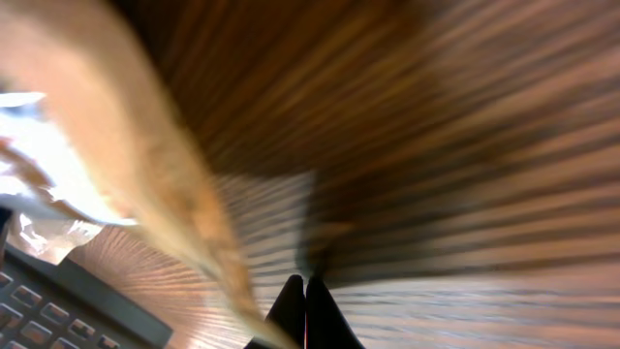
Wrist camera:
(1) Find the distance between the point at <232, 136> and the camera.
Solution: 6.2 centimetres
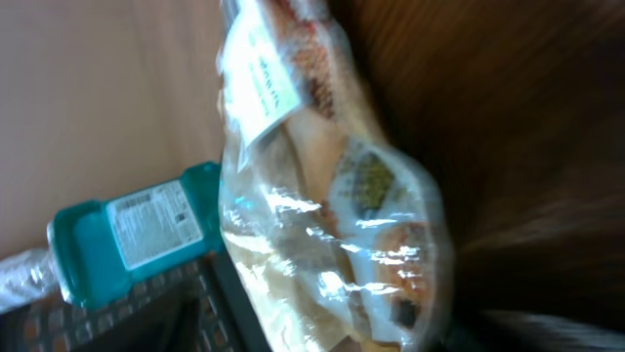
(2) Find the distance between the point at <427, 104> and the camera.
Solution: 7.2 centimetres
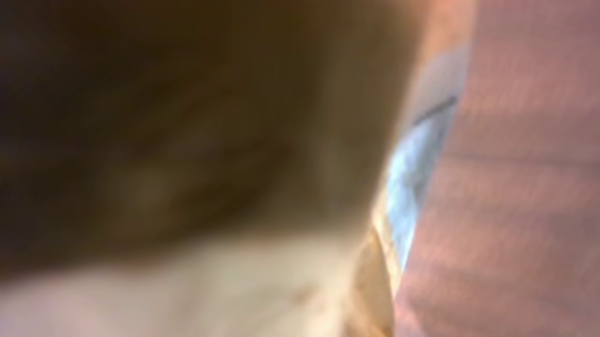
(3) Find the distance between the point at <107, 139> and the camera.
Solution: 13.2 centimetres
